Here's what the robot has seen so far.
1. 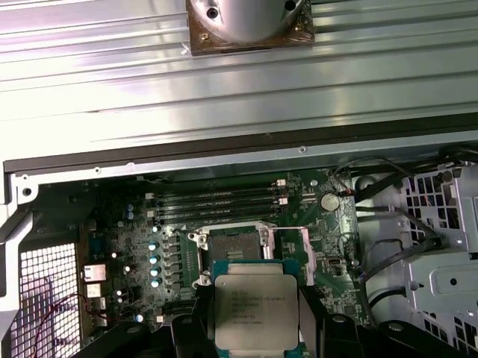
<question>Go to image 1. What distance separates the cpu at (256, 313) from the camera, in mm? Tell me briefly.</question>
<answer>The camera is 152mm from the cpu at (256, 313).</answer>
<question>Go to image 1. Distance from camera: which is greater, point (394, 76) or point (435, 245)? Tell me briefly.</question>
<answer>Farther: point (394, 76)</answer>
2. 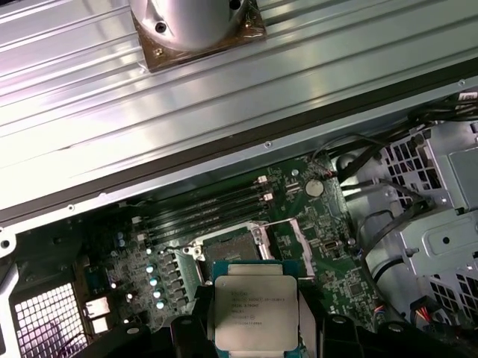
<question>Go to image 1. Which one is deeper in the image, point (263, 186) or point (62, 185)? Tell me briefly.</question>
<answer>Point (263, 186) is further away.</answer>
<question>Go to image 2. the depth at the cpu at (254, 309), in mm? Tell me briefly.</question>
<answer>151mm.</answer>
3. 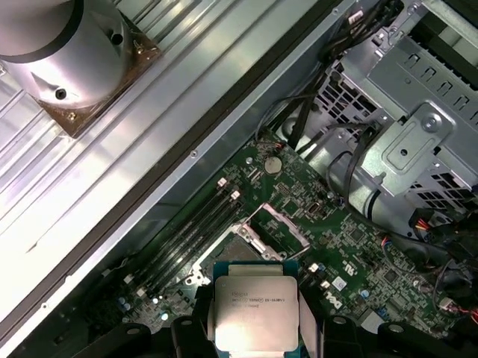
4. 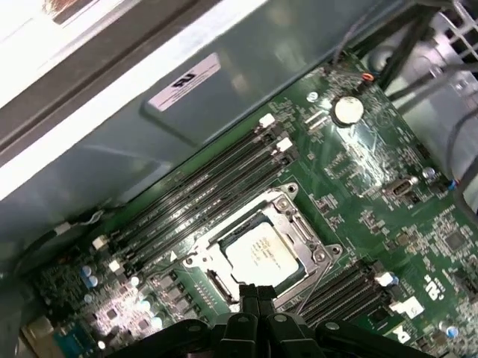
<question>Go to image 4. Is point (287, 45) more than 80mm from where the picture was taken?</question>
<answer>yep</answer>
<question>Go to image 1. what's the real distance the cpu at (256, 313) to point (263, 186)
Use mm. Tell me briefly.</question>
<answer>About 199mm apart.</answer>
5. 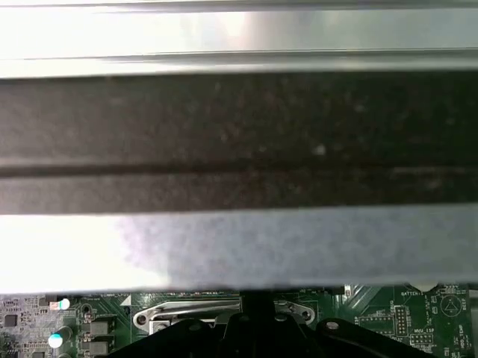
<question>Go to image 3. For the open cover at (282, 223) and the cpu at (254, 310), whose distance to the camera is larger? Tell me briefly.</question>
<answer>Farther: the open cover</answer>
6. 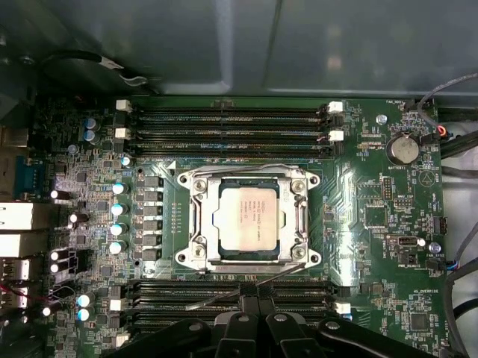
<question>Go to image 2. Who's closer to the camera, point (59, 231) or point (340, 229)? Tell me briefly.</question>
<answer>Point (59, 231) is nearer.</answer>
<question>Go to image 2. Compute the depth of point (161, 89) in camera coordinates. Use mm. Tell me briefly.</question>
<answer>Maybe 369mm.</answer>
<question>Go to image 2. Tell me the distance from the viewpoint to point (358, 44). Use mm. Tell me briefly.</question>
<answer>Roughly 367mm.</answer>
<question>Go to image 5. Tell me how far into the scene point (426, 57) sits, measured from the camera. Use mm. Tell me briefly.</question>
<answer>Maybe 206mm.</answer>
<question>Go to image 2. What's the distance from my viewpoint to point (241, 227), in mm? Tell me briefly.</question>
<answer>Roughly 337mm.</answer>
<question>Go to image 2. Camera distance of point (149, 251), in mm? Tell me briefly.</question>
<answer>331mm or so.</answer>
